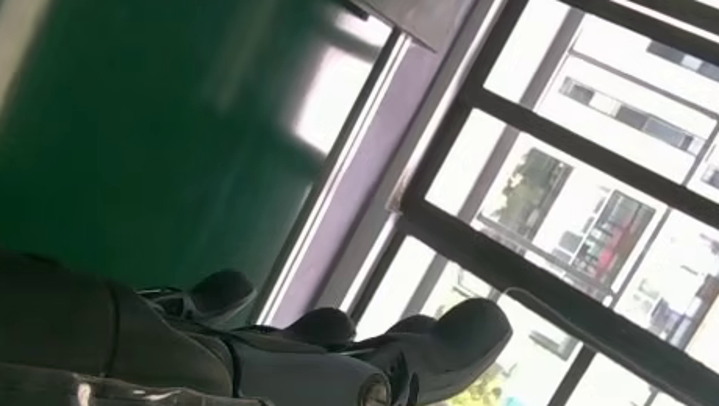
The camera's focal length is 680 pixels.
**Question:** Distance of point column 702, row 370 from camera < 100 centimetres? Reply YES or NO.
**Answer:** NO.

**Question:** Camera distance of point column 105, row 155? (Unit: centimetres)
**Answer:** 46.7 centimetres.

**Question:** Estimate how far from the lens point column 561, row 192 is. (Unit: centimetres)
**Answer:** 231.5 centimetres.

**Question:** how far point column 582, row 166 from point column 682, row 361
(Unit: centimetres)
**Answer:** 67.7 centimetres.

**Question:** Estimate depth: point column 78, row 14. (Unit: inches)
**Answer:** 15.3 inches.

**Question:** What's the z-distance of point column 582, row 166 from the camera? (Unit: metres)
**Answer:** 2.300 metres.

